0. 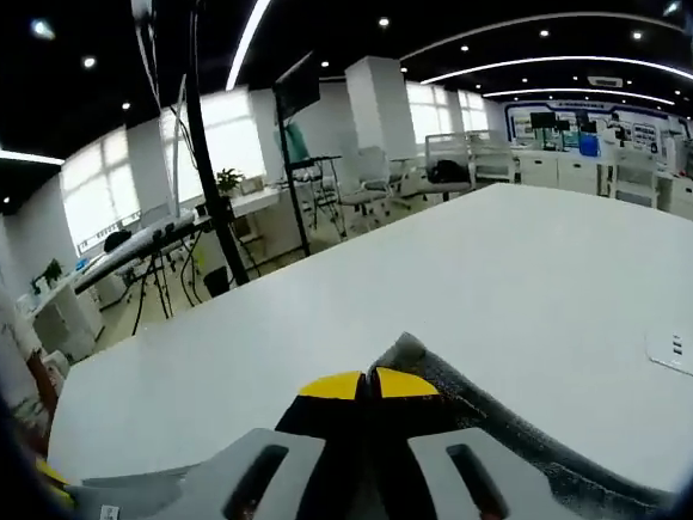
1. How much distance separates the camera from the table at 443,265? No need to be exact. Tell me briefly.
Maybe 0.3m.
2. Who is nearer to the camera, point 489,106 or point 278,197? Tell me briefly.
Point 278,197.
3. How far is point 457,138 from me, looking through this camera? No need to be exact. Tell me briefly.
Around 2.2m.
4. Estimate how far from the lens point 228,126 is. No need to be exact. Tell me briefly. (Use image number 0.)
I'd say 3.7m.
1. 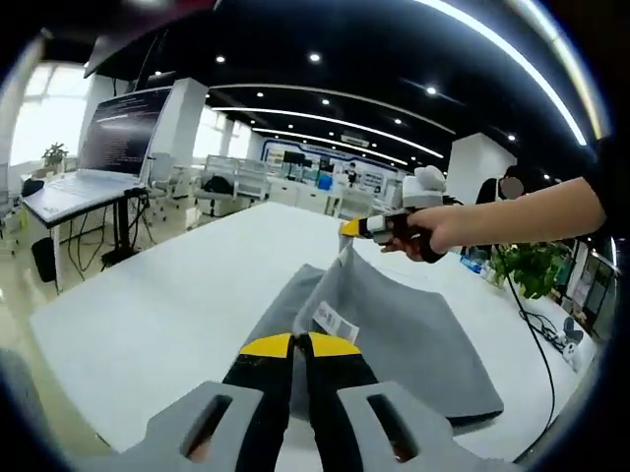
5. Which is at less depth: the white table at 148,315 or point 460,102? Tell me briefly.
That's the white table at 148,315.
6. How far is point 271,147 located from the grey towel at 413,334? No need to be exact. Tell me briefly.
About 5.6m.
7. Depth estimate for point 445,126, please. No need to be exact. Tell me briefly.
That's 3.1m.
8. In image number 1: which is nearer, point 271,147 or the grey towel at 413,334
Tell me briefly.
Should be the grey towel at 413,334.
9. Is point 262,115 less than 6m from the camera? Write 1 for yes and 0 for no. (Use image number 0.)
1
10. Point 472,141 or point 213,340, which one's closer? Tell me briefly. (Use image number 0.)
Point 213,340 is closer.
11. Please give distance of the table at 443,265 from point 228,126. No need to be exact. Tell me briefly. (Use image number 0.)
About 4.7m.
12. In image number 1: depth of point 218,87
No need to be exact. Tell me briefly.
About 3.5m from the camera.
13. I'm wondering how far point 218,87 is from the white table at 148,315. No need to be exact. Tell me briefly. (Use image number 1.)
Around 5.2m, point to point.
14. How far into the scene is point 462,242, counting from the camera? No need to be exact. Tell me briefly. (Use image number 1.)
0.2m, roughly.
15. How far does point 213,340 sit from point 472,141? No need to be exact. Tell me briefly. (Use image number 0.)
Best guess: 2.7m.
